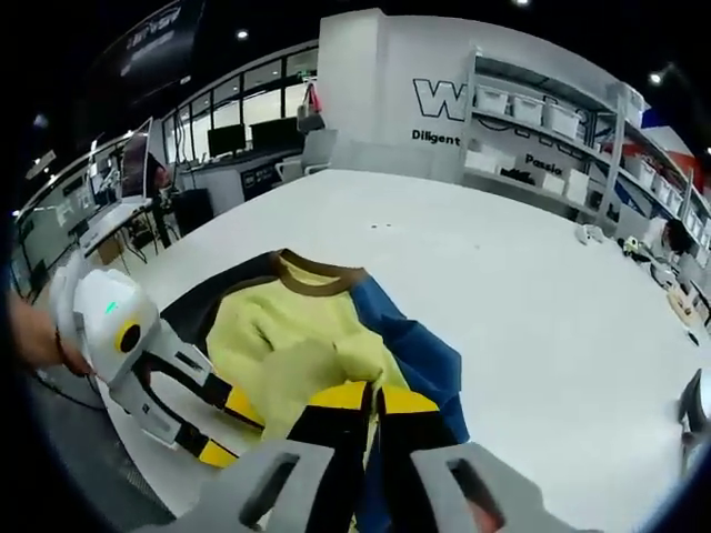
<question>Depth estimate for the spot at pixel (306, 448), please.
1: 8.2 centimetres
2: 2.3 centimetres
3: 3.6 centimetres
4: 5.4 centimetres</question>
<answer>4</answer>
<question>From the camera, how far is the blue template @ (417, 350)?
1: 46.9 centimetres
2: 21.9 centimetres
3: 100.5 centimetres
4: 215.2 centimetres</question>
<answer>2</answer>
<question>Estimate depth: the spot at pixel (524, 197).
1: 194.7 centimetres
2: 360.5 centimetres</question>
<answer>1</answer>
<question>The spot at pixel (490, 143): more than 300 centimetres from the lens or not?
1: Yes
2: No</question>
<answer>2</answer>
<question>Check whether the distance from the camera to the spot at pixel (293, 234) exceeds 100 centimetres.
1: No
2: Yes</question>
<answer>1</answer>
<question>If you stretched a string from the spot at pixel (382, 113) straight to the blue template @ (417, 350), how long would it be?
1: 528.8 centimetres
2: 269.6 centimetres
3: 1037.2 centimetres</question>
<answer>2</answer>
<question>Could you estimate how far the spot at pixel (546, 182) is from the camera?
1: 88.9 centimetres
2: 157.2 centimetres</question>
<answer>2</answer>
